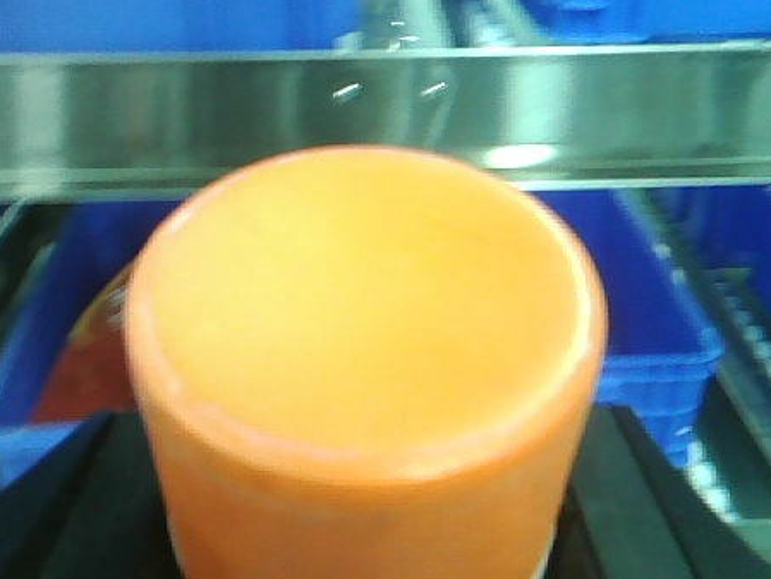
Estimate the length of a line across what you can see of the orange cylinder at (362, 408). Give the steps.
True size: about 4.0 cm
Opposite edges: (141, 408), (588, 408)
Apparent size = 588 - 141 = 447 px
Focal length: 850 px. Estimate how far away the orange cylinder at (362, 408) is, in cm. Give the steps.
Distance = focal length * true size / apparent size = 850 * 4.0 / 447 = 7.6 cm
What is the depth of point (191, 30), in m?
0.527
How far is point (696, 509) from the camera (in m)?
0.085
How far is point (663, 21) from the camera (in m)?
0.583
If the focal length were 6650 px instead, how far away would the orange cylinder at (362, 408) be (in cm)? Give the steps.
Distance = focal length * true size / apparent size = 6650 * 4.0 / 447 = 59.5 cm
